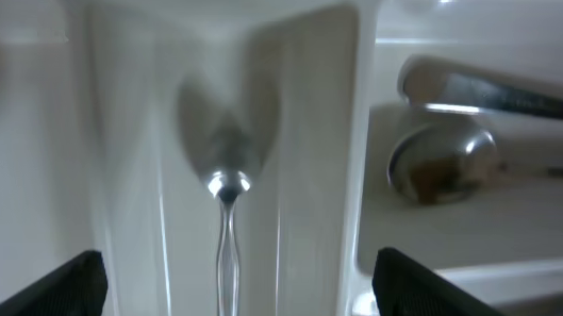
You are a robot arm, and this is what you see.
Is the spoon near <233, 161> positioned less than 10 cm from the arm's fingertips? Yes.
